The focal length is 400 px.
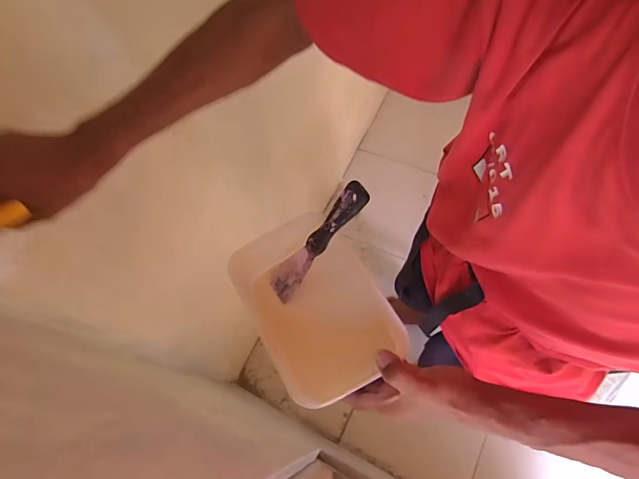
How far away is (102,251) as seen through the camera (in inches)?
24.71

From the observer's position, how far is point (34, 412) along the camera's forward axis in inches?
10.33

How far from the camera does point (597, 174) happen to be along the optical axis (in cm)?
22.1

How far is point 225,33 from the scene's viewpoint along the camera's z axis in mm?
366

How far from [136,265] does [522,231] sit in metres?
0.635

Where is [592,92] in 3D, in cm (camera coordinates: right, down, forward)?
(14.2, -7.6, 20.9)

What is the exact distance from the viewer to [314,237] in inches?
18.24

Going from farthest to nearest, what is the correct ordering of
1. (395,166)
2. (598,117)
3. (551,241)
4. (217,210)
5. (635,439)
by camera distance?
(395,166) > (217,210) > (635,439) > (551,241) > (598,117)

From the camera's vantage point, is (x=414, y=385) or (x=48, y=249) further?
(x=48, y=249)

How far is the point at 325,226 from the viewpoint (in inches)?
17.63

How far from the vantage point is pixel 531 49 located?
8.92 inches

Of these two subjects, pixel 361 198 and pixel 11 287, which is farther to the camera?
pixel 11 287

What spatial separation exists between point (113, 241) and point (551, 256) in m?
0.613

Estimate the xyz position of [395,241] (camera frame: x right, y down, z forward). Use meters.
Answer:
(0.286, 0.009, 1.528)

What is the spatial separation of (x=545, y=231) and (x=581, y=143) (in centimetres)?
6.8

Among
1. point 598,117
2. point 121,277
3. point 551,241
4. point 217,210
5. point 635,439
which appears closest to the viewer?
point 598,117

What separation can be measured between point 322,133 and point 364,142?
0.189 metres

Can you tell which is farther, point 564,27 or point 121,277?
point 121,277

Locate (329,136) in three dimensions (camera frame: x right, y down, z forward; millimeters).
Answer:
(44, -426, 1673)

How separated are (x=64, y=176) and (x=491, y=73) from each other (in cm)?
36.2

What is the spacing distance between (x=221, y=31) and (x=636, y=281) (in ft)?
1.207

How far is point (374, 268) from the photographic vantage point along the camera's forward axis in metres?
1.504

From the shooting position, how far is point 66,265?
0.568 m
